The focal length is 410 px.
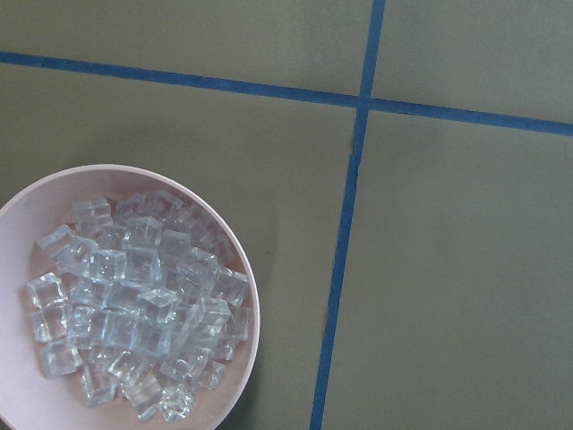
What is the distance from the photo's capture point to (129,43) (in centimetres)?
36.5

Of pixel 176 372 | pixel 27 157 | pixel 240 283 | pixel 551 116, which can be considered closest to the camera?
pixel 240 283

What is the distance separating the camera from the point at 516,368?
13.86 inches

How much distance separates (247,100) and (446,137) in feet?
0.57

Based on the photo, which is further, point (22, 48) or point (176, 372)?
point (22, 48)

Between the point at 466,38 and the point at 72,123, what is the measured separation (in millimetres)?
351

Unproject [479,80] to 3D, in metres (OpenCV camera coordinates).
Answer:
(0.162, -0.113, 0.350)

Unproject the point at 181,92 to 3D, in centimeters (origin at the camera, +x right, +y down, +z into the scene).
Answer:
(-9.3, -10.6, 36.3)

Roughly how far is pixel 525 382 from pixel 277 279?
0.23m

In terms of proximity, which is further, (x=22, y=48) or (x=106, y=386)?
(x=22, y=48)

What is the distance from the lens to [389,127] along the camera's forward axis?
0.35 metres

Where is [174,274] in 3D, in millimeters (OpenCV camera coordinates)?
(-85, 45, 308)

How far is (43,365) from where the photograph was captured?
1.049 feet

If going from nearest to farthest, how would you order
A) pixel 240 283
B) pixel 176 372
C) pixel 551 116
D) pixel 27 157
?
1. pixel 240 283
2. pixel 176 372
3. pixel 551 116
4. pixel 27 157

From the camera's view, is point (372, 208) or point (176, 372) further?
point (372, 208)

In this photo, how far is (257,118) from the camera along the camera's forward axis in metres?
0.36

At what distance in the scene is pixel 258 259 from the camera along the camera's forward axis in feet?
1.19

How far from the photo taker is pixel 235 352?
31.3 centimetres

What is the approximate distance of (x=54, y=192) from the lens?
288 millimetres

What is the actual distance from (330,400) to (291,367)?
1.75 inches

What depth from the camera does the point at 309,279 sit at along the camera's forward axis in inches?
14.16

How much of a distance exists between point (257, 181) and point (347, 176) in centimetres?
7.8

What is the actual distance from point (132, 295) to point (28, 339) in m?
0.09
